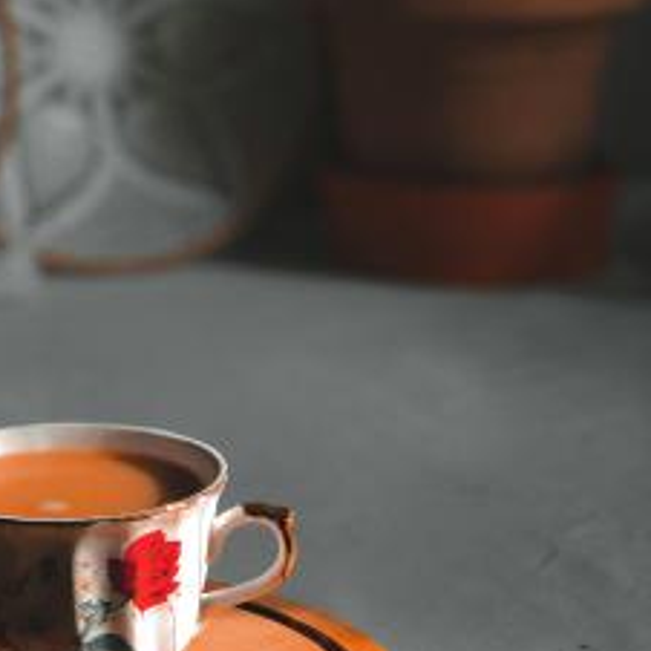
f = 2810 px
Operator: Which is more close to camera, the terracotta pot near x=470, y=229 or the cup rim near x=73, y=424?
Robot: The cup rim is nearer the lens.
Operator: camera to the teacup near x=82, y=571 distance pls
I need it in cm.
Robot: Looks like 71.2 cm.
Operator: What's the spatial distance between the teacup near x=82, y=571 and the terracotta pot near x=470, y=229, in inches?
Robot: My estimate is 29.4 in.
